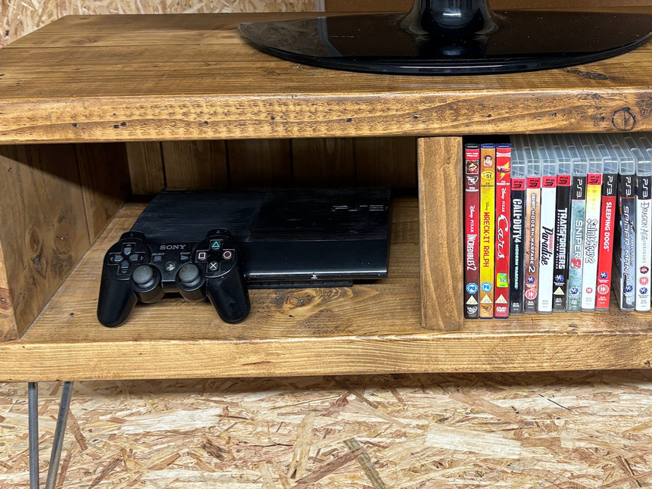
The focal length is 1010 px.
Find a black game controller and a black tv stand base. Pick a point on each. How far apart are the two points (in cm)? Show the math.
Black game controller: pixel (172, 276), depth ≈ 109.1 cm
Black tv stand base: pixel (453, 38), depth ≈ 111.7 cm
Offset in the image plane ≈ 40.0 cm
Depth offset = 111.7 − 109.1 = 2.6 cm
Straight-line distance = √(offset in the image plane² + depth offset²) = √(40.0² + 2.6²) = 40.1 cm
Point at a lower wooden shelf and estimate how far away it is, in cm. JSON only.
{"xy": [410, 344], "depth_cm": 106.0}
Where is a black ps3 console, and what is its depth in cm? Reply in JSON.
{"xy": [244, 246], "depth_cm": 115.7}
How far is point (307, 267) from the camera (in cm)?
113.0
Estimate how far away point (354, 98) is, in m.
0.969
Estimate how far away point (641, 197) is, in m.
1.058
